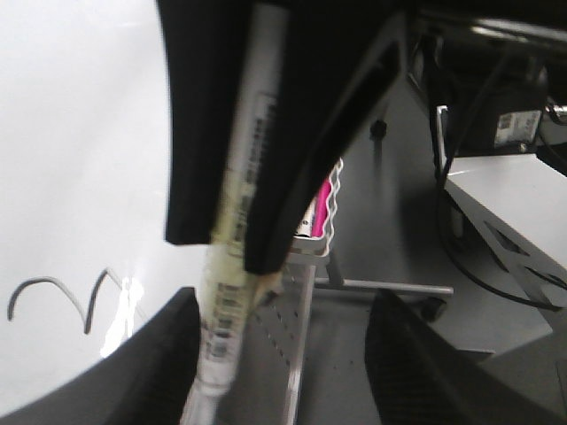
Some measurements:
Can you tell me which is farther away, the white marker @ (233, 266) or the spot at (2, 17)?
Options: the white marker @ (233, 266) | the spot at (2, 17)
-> the spot at (2, 17)
